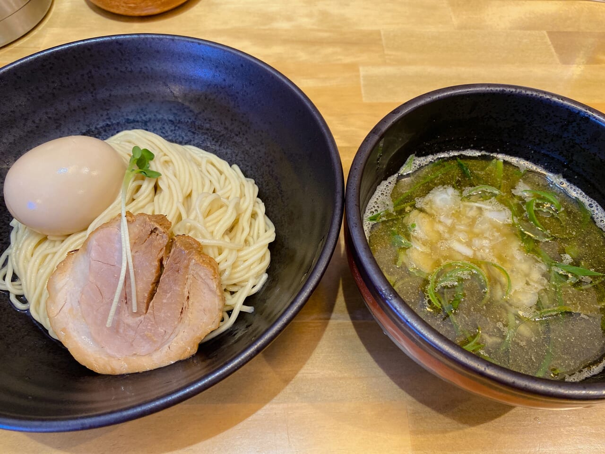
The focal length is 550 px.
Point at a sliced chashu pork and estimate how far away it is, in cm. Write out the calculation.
Position in the image: (159, 298)
Edge pixels: (50, 319), (220, 277)
Span in pixels = √((220 − 50)² + (319 − 277)²) = 175 px
Actual span ≈ 7.6 cm
Depth = focal length × actual span ÷ span in pixels = 550 × 7.6 ÷ 175 = 23.9 cm
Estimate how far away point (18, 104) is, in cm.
27.9
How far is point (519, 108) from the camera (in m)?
0.254
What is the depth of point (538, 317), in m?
0.231
